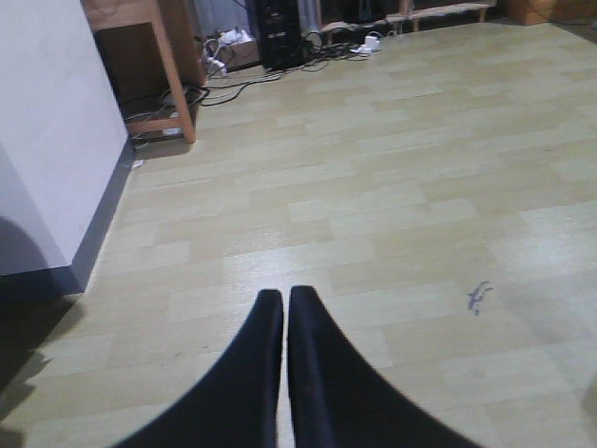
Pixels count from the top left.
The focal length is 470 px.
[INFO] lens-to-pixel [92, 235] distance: 1.6 metres
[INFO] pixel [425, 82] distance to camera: 2.4 metres
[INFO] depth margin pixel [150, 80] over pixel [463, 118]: 0.6 metres
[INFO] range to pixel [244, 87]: 2.7 metres
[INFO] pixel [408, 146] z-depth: 1.9 metres
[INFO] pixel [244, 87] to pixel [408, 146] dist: 1.2 metres
